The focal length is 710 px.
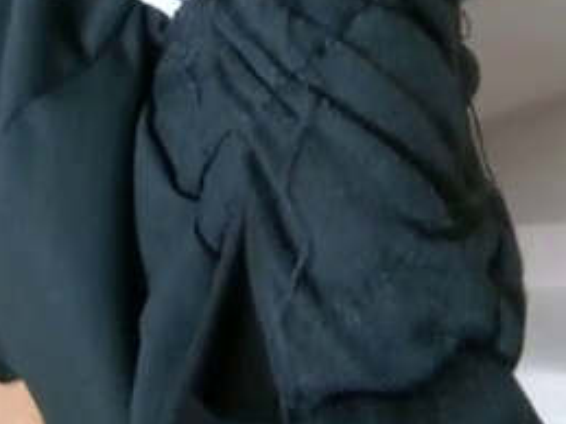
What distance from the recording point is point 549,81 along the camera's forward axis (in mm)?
728

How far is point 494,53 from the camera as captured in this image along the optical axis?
0.789 metres

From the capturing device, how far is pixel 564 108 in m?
0.727

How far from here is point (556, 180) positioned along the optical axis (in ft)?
2.577
